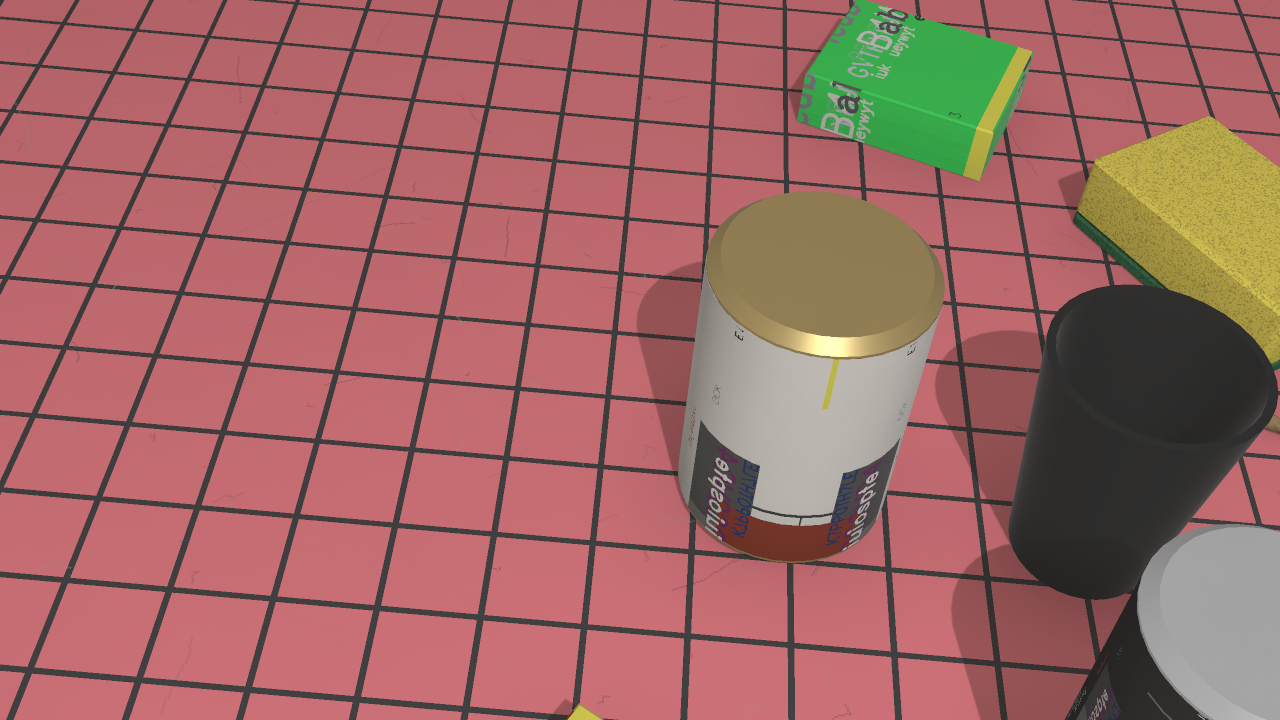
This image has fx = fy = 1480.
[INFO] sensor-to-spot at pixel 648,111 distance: 68 cm.
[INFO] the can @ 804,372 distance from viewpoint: 44 cm.
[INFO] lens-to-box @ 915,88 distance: 66 cm.
